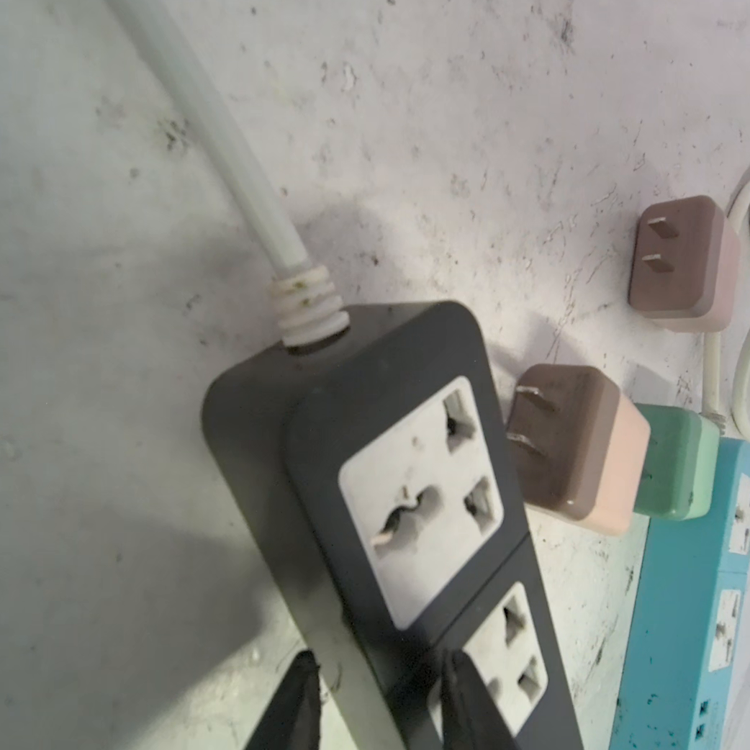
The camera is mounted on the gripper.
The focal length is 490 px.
Is the black socket strip at a distance of at most 0.053 m from the gripper's fingertips, in a straight line?
=> Yes
Tell me: left or right, which way does the green plug have to move in this photo to be in line with the gripper?
=> left
Is a 0.05 m forward movement of the gripper going to overshoot the green plug with the fingertips?
=> No
